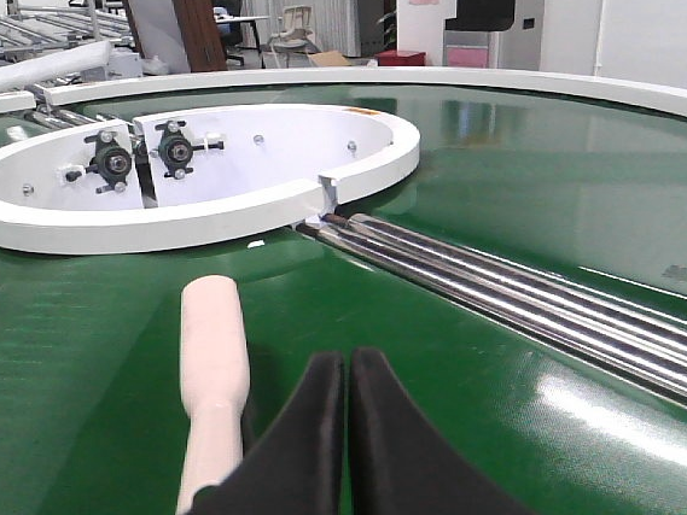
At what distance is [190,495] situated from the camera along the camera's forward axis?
216 millimetres

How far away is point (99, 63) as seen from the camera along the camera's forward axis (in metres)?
1.830

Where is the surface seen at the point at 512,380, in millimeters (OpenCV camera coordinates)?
(110, 80, 394)

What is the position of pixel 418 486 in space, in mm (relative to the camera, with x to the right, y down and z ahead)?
(9, 27, 71)

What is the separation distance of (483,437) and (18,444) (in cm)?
27.6

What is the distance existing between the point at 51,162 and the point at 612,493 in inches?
35.53

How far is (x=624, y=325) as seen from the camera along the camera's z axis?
1.469ft

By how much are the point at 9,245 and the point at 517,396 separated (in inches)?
20.74

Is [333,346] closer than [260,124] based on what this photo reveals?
Yes

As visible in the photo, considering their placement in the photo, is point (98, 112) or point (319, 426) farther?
point (98, 112)

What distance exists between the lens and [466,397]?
0.382m

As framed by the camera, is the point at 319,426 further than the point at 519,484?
No

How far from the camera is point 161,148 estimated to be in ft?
3.531

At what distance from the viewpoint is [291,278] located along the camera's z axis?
54.8 cm

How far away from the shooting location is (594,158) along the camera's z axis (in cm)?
85.1

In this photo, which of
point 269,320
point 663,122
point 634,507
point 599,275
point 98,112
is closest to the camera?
point 634,507

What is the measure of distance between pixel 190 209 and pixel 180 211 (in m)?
0.010

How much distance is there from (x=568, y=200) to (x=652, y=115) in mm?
500

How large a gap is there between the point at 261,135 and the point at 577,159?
0.569 m

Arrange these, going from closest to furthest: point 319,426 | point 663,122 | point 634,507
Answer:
point 319,426, point 634,507, point 663,122

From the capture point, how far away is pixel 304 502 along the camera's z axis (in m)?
0.068

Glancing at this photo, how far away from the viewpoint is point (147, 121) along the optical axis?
1.061 meters

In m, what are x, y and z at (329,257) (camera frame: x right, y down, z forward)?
(-0.014, 0.000, 0.586)
